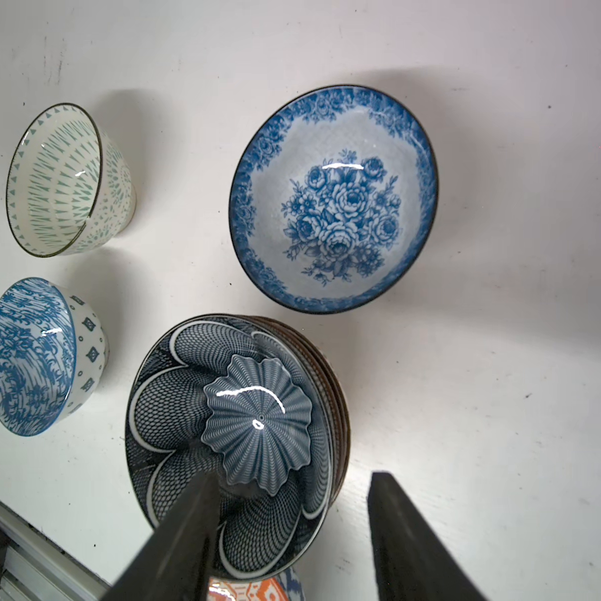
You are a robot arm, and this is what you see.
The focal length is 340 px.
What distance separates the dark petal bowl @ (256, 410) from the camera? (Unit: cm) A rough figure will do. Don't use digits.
Twenty centimetres.
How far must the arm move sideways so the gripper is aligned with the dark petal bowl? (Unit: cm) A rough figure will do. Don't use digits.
Left two centimetres.
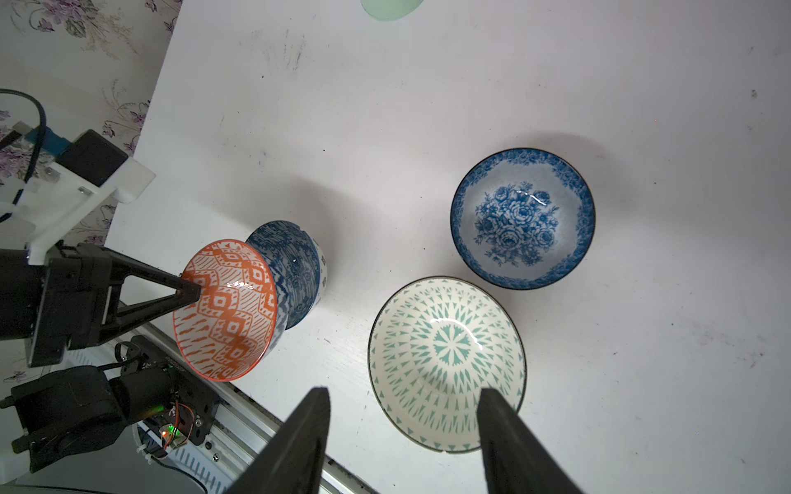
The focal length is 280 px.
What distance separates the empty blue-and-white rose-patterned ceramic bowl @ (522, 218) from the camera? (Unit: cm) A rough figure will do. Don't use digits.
Twenty-eight centimetres.
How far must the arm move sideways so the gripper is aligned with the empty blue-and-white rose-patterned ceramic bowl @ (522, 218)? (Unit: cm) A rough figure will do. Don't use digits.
Right thirteen centimetres.
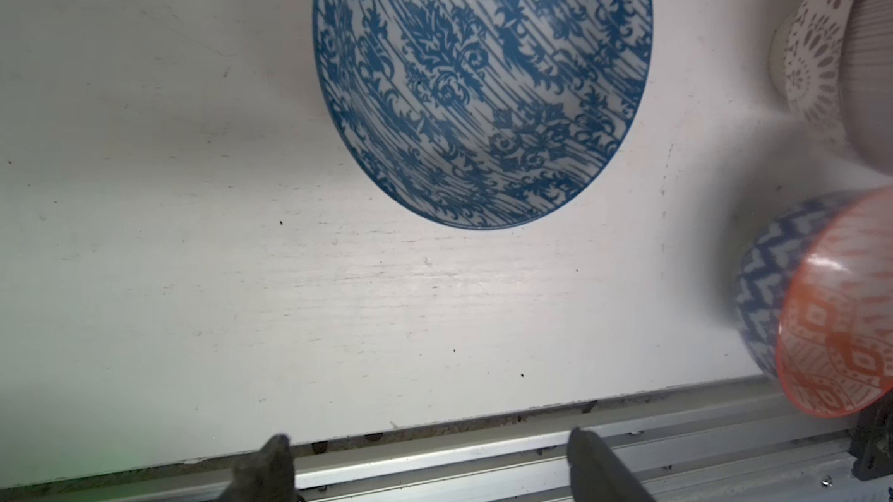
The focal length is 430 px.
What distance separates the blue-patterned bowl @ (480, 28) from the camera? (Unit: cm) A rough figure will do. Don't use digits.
Eighteen centimetres.
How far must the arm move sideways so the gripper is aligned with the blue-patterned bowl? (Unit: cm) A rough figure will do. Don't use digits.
Right two centimetres.
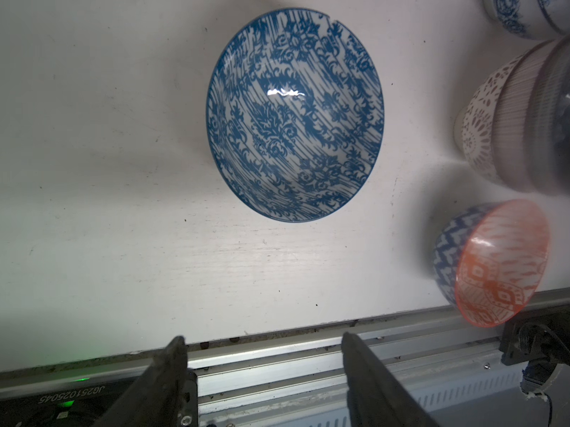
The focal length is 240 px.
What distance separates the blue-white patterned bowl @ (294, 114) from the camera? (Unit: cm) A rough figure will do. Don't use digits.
Nineteen centimetres.
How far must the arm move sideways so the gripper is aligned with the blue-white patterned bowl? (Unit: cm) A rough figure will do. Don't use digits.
Right two centimetres.
